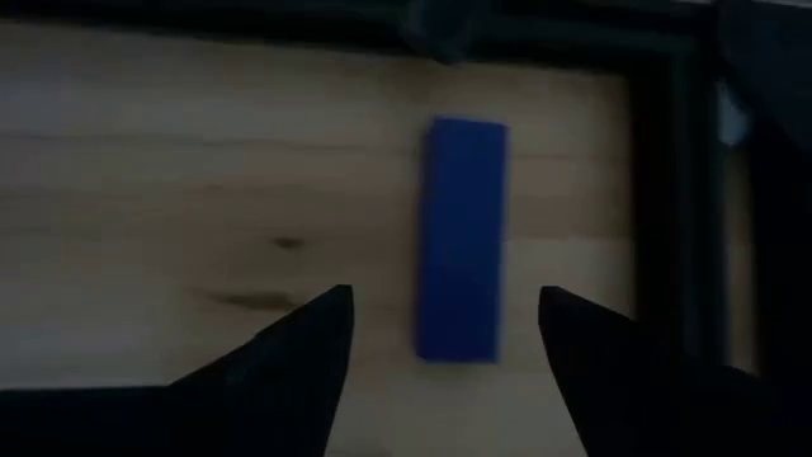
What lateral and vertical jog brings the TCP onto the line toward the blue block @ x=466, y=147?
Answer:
Right by 0.7cm / up by 3.5cm.
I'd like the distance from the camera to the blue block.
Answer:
12.8cm.
